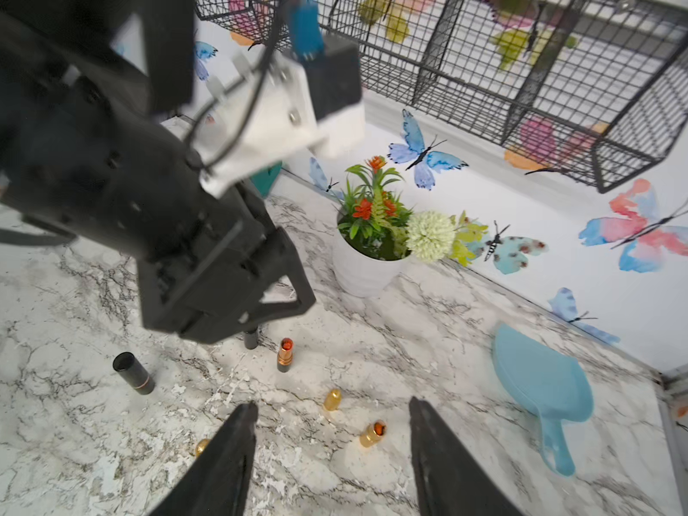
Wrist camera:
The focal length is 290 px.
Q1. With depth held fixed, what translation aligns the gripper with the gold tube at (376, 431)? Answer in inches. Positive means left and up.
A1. [-2.2, -8.7]

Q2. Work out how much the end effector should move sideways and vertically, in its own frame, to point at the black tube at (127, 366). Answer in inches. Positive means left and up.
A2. [8.0, -5.3]

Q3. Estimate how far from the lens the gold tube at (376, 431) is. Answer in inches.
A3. 12.8

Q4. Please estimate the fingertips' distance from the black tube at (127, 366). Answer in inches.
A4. 11.2

